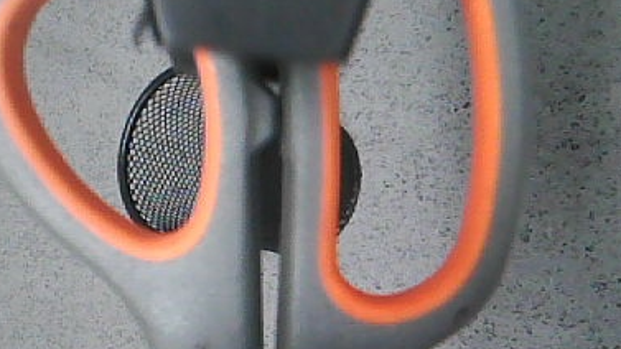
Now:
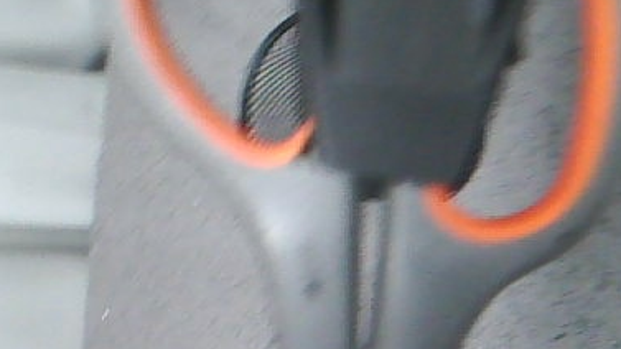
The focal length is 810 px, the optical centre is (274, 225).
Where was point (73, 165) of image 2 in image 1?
out of view
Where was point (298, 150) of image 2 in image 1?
moved
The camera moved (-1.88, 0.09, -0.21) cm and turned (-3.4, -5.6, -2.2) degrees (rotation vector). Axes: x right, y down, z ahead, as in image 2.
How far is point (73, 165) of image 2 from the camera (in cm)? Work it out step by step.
In image 1: out of view, so can't triangulate
Depth: about 62.9 cm
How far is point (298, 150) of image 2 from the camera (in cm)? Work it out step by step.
In image 1: it moved, so can't triangulate
Depth: about 10.5 cm
